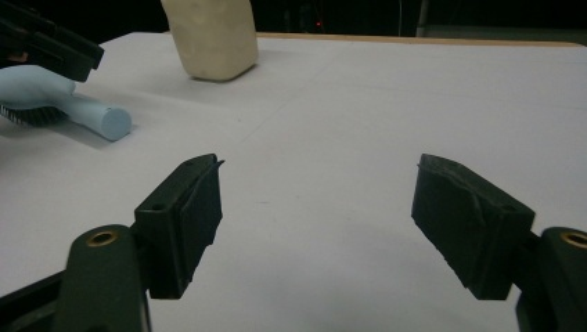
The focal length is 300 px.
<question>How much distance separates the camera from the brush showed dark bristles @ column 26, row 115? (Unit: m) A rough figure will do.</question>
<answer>0.32 m.</answer>
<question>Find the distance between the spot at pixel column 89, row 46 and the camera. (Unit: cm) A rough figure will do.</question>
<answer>28 cm.</answer>
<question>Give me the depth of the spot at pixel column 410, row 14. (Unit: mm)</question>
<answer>1459 mm.</answer>
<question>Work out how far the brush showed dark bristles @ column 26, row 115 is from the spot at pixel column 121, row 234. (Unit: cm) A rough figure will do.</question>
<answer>36 cm.</answer>
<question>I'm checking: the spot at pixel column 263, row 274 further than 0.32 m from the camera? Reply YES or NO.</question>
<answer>NO.</answer>
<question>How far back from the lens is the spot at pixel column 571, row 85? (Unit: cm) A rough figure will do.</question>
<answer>27 cm.</answer>
